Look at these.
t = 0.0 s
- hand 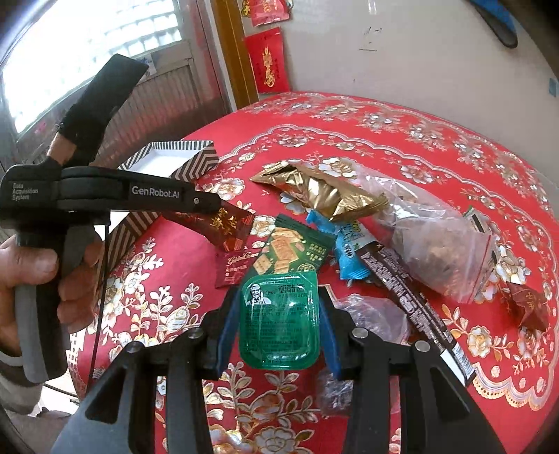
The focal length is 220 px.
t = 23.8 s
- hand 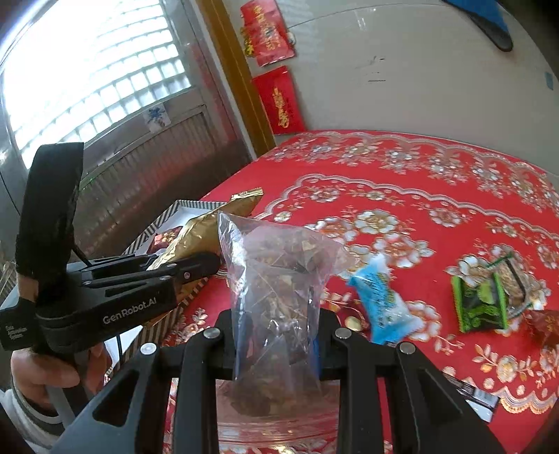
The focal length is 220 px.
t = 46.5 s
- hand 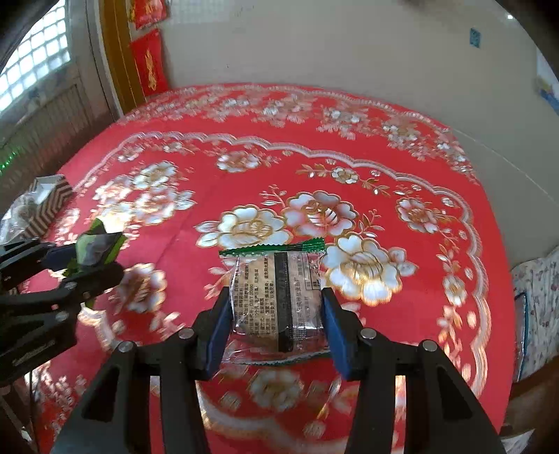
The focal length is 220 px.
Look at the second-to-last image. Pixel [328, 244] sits 5.0 in from the camera.
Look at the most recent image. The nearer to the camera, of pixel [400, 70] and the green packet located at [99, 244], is the green packet located at [99, 244].
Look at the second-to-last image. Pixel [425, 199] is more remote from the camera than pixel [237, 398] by 7.8 in.
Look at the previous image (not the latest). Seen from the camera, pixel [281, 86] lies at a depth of 24.2 in.
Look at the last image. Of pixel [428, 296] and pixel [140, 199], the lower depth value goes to pixel [428, 296].
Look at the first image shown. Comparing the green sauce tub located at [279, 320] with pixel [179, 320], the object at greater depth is pixel [179, 320].
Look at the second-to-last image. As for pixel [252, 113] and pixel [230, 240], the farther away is pixel [252, 113].
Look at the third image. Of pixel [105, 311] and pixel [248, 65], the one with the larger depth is pixel [248, 65].
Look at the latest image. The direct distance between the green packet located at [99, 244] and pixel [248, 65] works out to 21.6 in.
